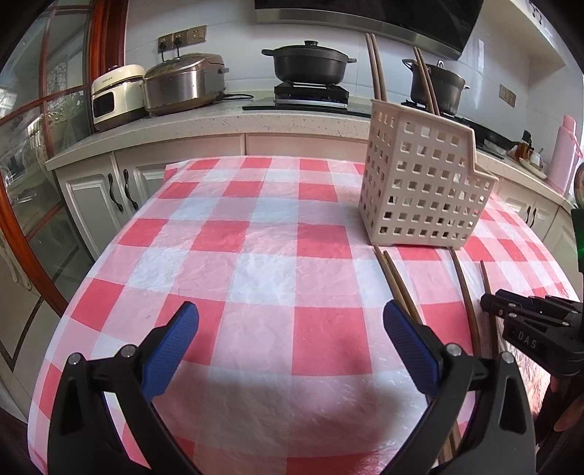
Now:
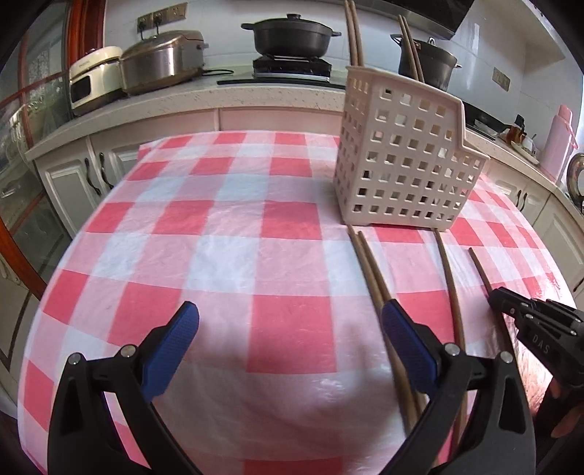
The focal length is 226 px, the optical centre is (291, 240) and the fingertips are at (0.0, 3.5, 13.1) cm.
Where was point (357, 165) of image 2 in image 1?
[383, 191]
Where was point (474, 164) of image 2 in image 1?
[484, 186]
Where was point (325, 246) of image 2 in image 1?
[355, 264]
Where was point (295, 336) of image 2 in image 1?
[334, 343]
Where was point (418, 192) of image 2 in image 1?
[436, 213]
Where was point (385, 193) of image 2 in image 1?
[408, 216]
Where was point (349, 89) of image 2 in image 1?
[374, 121]
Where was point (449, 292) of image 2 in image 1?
[465, 303]
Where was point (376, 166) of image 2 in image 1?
[400, 192]
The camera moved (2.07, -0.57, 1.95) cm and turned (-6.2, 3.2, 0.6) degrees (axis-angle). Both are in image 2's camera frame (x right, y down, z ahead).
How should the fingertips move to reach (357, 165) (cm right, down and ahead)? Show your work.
Match in image 1: (383, 191)
Lens distortion: too large to triangulate
Estimated depth ≈ 17.3 cm
Right of the camera ≈ 5.4 cm
Down from the camera ≈ -6.2 cm
Offset = (right, down, depth) − fingertips = (5.4, -6.2, 17.3) − (0.0, 3.5, 13.1) = (5.4, -9.7, 4.2) cm
If I closed now, would that point be between the fingertips? no
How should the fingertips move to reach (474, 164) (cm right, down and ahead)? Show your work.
Match in image 1: (484, 186)
Lens distortion: too large to triangulate
Estimated depth ≈ 15.6 cm
Right of the camera ≈ 17.9 cm
Down from the camera ≈ -7.4 cm
Offset = (right, down, depth) − fingertips = (17.9, -7.4, 15.6) − (0.0, 3.5, 13.1) = (17.9, -10.9, 2.5) cm
If I closed now, would that point be between the fingertips? no
